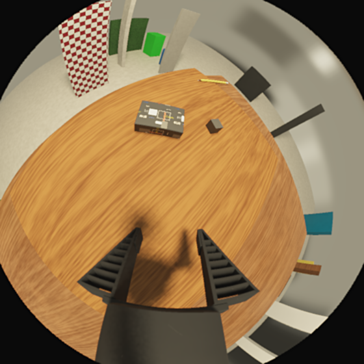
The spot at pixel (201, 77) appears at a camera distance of 27.4 centimetres.
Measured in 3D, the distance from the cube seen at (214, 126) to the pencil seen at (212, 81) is 21.1 centimetres.
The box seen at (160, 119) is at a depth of 17.4 centimetres.
